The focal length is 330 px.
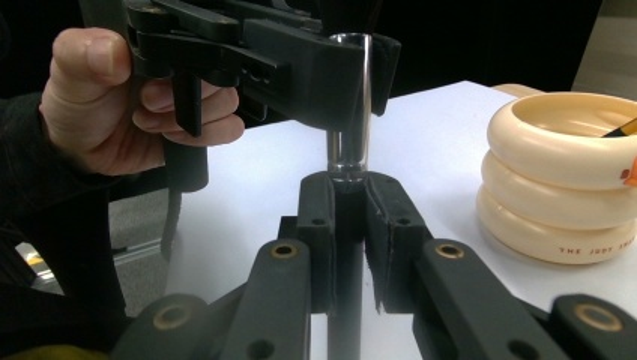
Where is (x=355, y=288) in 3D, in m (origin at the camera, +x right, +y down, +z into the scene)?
(0.011, 0.032, 0.095)

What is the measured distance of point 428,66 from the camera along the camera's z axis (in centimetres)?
101.3

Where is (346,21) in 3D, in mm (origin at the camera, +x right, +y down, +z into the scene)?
(7, -38, 77)

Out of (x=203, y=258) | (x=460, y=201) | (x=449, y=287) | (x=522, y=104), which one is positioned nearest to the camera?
(x=449, y=287)

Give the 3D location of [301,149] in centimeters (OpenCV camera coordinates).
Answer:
(-2.3, -4.1, 44.2)

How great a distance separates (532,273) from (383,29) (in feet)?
2.795

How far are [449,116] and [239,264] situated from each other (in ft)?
1.188

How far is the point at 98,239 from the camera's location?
1.277 ft

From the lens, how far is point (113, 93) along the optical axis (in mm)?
164

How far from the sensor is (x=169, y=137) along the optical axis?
0.550ft

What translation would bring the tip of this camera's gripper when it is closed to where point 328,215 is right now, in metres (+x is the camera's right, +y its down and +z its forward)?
(-0.006, 0.002, -0.034)

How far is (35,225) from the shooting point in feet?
1.142

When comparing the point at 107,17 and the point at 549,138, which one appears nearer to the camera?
the point at 107,17

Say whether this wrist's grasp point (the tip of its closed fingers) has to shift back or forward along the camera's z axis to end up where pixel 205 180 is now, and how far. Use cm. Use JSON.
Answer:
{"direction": "forward", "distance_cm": 8.6}

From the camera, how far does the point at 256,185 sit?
0.377 m

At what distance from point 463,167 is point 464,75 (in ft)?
2.784

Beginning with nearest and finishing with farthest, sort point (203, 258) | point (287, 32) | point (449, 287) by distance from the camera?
1. point (449, 287)
2. point (287, 32)
3. point (203, 258)

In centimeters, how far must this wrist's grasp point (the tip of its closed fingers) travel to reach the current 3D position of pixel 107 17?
11.8

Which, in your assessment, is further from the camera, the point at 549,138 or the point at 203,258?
the point at 203,258

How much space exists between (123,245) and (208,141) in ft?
4.683

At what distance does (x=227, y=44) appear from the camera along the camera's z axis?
10.2 cm

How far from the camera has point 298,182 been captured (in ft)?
1.219

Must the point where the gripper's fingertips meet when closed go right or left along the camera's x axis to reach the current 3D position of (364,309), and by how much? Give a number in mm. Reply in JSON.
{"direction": "right", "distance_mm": 23}

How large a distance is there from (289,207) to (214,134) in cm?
17.1

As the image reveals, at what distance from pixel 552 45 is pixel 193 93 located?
139.6 centimetres

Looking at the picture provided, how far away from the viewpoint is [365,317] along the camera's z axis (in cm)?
21.8

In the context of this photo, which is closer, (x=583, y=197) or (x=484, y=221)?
(x=583, y=197)
